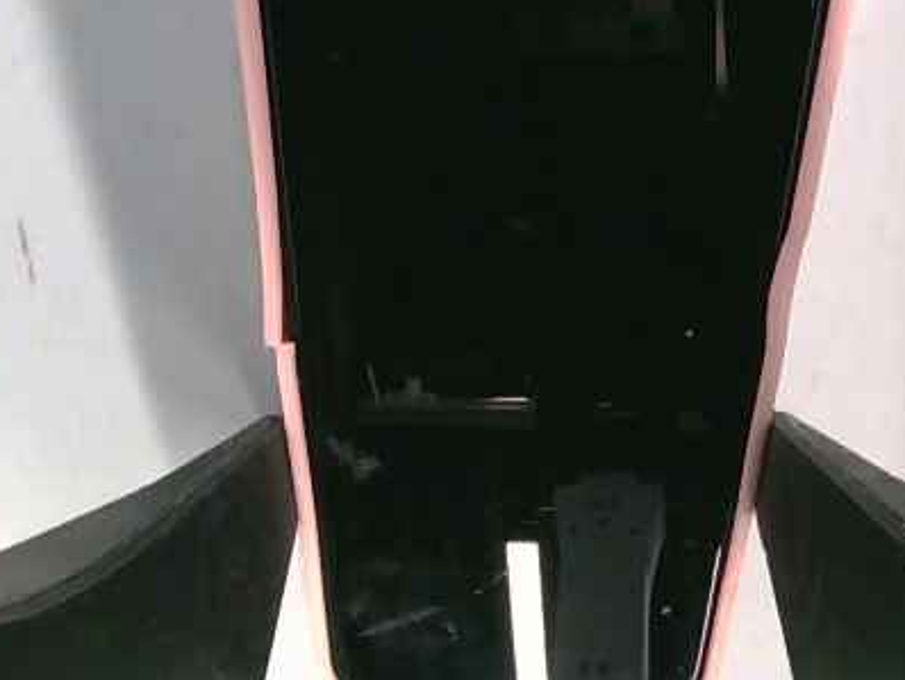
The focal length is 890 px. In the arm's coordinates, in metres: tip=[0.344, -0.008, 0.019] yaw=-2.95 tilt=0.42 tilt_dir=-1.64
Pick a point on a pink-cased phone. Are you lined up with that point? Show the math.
Pink-cased phone: at (544, 162)
Where the gripper would land: (523, 428)
Error right in the picture ≈ 0.002 m
Error up in the picture ≈ 0.048 m
Picture right, in the arm's axes = (cos(yaw), sin(yaw)) = (cos(-2.95), sin(-2.95)) = (-0.982, -0.190)
Picture up, in the arm's axes = (-sin(yaw), cos(yaw)) = (0.190, -0.982)
Move = error right · picture right + error up · picture up = 0.002 · (-0.982, -0.190) + 0.048 · (0.190, -0.982) = (0.007, -0.048) m
Target = tip + move = (0.344, -0.008) + (0.007, -0.048) = (0.351, -0.056) m
Distance to move = √(0.007² + (-0.048)²) = 0.049 m
Lined up (within 0.02 m)? 0.049 ≥ 0.02, so no
